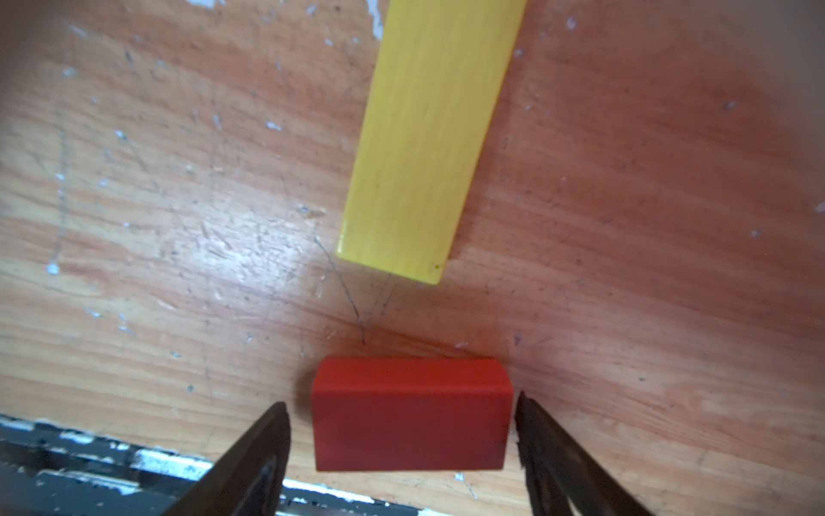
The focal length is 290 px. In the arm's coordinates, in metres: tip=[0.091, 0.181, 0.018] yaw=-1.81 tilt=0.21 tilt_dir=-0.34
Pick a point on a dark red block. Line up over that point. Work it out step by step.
Dark red block: pixel (410, 415)
Where the gripper would land: (406, 417)
Gap right in the picture ≈ 0.001 m
Gap up in the picture ≈ 0.008 m
Picture right, in the arm's axes = (cos(yaw), sin(yaw)) = (cos(-1.81), sin(-1.81)) = (-0.237, -0.972)
Picture up, in the arm's axes = (-sin(yaw), cos(yaw)) = (0.972, -0.237)
Move = gap right × picture right + gap up × picture up = 0.001 × (-0.237, -0.972) + 0.008 × (0.972, -0.237) = (0.008, -0.003) m
Goal = tip + move = (0.091, 0.181) + (0.008, -0.003) = (0.099, 0.178) m
Distance to move = √(0.008² + (-0.003)²) = 0.009 m
Lined up to begin with (within 0.02 m)? 0.009 < 0.02, so yes
